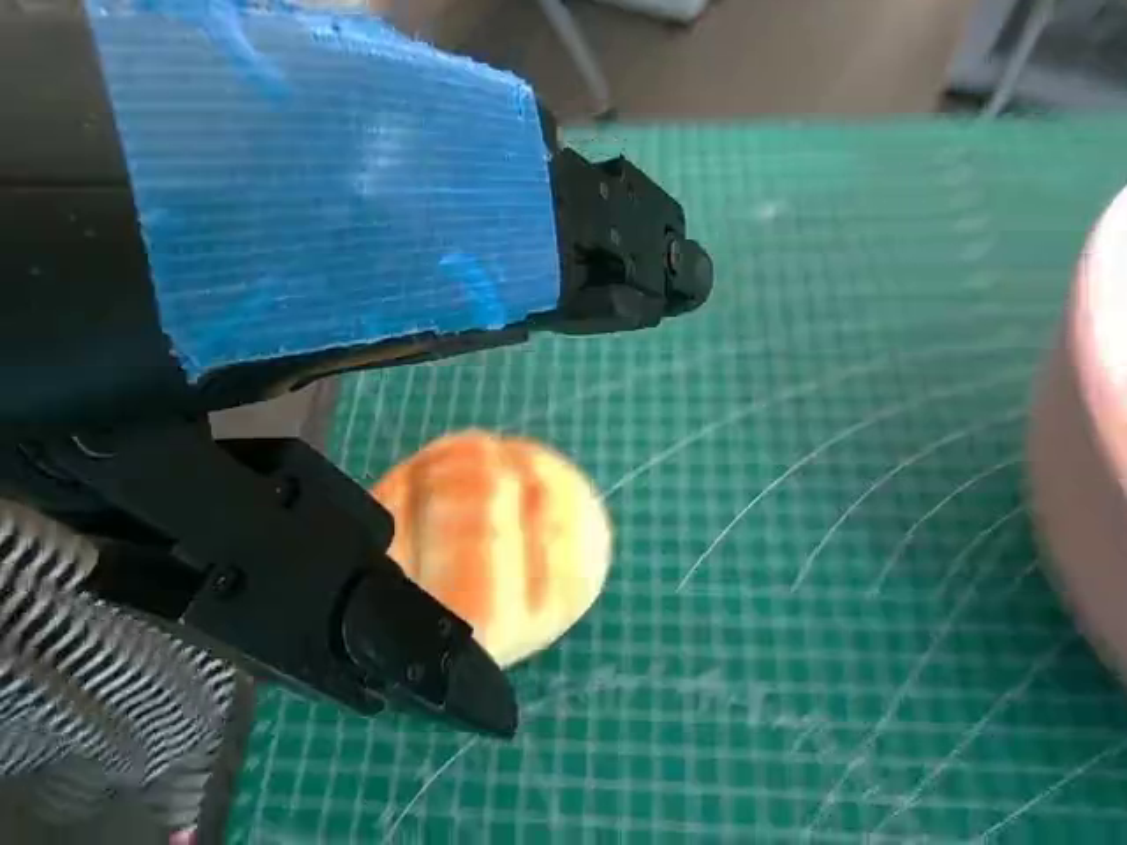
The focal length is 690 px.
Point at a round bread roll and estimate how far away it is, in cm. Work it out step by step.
Location: (502, 527)
Opposite edges: (421, 451), (583, 613)
Span in the image = √((583 − 421)² + (613 − 451)²) = 229 px
Actual span ≈ 7.2 cm
Distance = focal length × actual span ÷ span in the image = 690 × 7.2 ÷ 229 = 21.7 cm
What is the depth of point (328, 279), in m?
0.061
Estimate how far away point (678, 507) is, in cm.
24.6
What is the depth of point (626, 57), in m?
1.485
